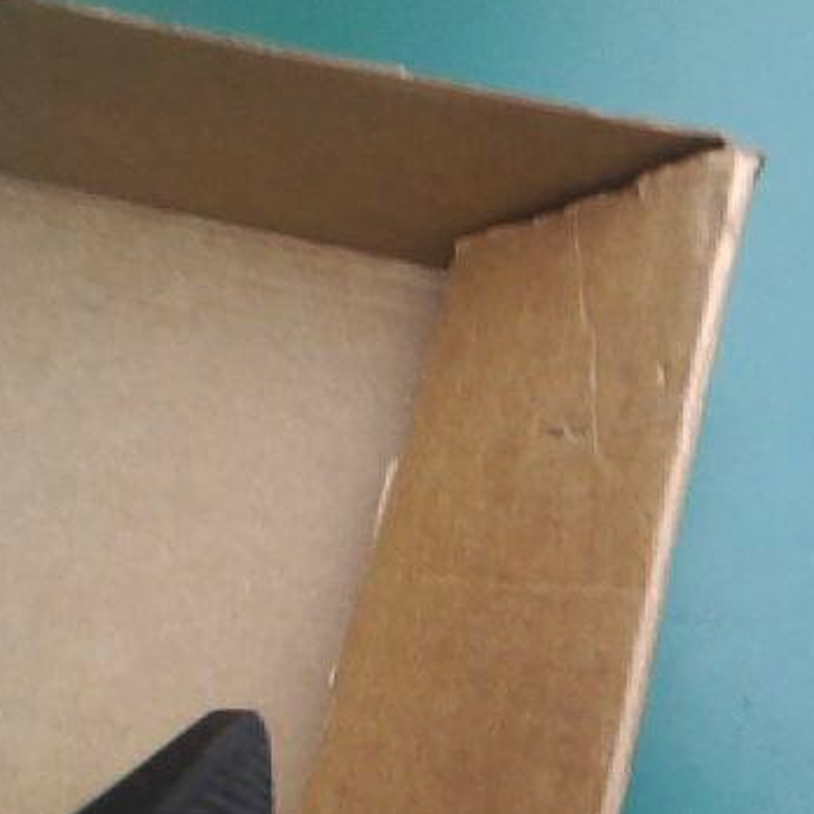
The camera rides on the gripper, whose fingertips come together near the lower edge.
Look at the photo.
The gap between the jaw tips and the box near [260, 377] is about 225 millimetres.
